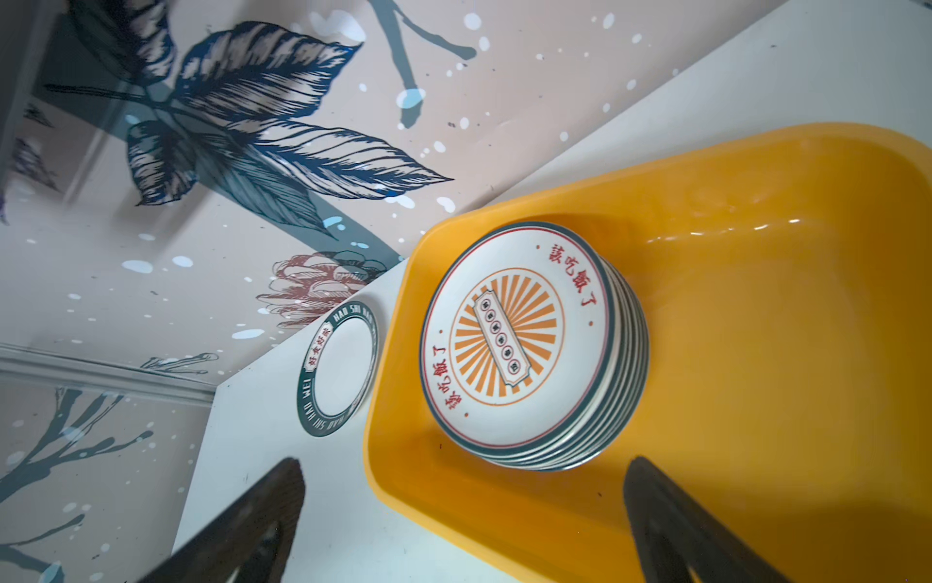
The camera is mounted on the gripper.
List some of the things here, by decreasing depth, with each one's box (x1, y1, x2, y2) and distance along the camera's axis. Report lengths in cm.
1. white round plate: [297, 301, 378, 437]; 47.5 cm
2. yellow plastic tub: [365, 124, 932, 583]; 21.5 cm

